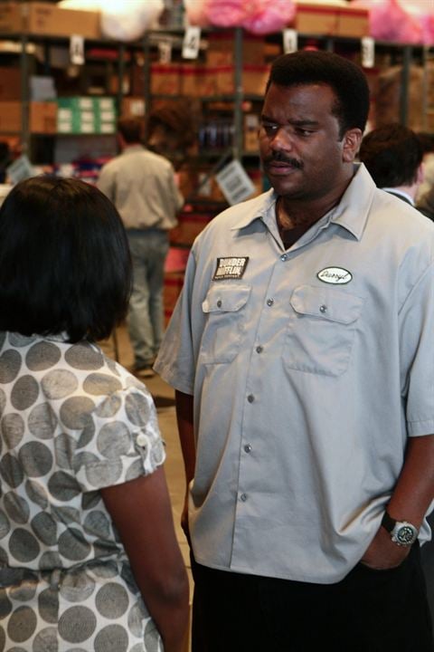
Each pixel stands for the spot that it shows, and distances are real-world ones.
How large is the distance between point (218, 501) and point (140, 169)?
17.1 ft

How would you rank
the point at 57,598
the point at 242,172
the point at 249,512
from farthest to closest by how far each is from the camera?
the point at 242,172 → the point at 249,512 → the point at 57,598

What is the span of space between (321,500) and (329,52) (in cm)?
93

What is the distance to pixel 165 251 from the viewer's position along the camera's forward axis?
7.21 metres

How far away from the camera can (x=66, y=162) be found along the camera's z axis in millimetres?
9367

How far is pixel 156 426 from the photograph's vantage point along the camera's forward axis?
1.55 m

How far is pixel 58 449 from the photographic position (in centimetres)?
149

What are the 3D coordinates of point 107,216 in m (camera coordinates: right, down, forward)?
(-0.17, -0.17, 1.58)

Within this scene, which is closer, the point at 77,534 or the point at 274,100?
the point at 77,534

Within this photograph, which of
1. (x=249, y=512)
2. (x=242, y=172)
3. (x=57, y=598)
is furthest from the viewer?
(x=242, y=172)

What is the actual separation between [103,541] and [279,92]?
0.97 meters

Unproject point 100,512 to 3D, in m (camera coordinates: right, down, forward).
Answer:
(-0.18, 0.28, 1.53)

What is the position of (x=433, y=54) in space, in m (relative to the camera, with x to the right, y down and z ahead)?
(2.00, -2.51, 9.29)

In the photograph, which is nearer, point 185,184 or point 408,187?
point 408,187

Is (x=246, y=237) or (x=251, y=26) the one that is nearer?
(x=246, y=237)

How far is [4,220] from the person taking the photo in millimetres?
1562

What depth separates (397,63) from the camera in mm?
9008

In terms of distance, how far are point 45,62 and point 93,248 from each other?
811 centimetres

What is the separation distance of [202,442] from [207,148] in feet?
18.8

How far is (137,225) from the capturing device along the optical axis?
6.98 meters

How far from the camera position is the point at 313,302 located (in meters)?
1.95

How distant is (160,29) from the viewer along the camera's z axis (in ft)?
27.8

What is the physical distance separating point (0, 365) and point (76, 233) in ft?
0.80
